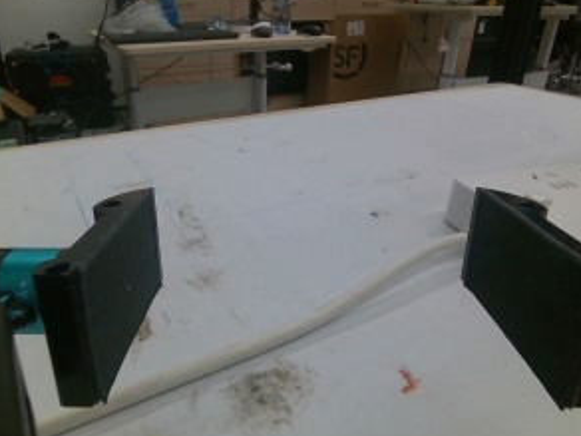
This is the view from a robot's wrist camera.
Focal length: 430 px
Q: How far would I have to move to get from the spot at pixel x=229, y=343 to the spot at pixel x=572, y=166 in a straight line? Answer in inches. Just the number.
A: 10.0
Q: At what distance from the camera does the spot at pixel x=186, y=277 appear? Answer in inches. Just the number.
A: 8.5
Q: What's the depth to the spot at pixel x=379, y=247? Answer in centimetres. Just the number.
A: 24.9
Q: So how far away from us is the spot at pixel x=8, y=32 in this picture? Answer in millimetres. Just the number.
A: 2518
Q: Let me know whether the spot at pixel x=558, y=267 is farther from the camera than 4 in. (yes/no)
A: No.
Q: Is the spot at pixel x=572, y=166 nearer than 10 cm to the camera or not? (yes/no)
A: No.
